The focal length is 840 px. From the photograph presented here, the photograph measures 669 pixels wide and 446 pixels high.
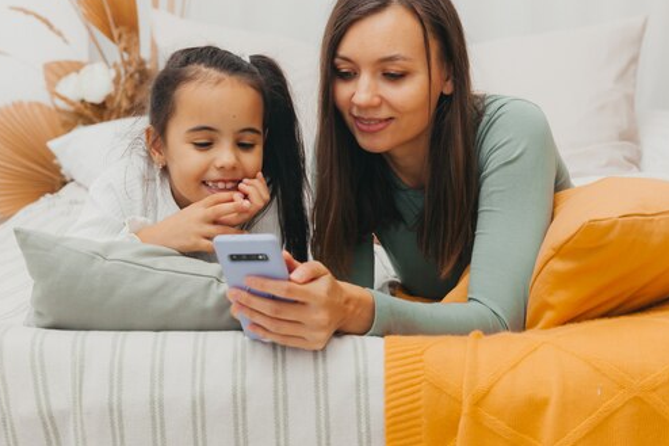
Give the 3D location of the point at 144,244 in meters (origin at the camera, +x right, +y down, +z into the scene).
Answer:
(-0.25, 0.03, 1.11)

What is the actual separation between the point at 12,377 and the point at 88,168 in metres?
1.26

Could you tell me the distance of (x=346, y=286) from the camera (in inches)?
40.5

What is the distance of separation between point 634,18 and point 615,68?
0.19 meters

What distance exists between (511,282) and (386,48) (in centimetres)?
40

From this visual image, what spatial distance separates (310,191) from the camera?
5.16 ft

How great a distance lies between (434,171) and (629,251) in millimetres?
383

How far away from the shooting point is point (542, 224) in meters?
1.22

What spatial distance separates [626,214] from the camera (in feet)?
3.38

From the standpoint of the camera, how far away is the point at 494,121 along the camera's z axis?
4.37 feet

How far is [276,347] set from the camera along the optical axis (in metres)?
0.99

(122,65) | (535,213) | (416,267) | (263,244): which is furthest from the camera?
(122,65)

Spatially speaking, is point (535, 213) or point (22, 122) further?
point (22, 122)

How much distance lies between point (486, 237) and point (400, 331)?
0.21m

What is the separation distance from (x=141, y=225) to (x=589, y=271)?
0.70 metres

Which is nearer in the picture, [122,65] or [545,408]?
[545,408]

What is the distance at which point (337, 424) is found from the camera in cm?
96

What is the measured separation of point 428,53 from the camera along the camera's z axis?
130cm

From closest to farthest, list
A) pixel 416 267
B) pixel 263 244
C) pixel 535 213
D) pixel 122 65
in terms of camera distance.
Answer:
1. pixel 263 244
2. pixel 535 213
3. pixel 416 267
4. pixel 122 65

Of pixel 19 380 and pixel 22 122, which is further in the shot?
pixel 22 122

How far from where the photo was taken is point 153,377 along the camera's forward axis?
971mm

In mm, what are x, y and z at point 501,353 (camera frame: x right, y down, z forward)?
(192, 149, 965)

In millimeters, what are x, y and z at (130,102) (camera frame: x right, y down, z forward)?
(-594, -352, 2446)
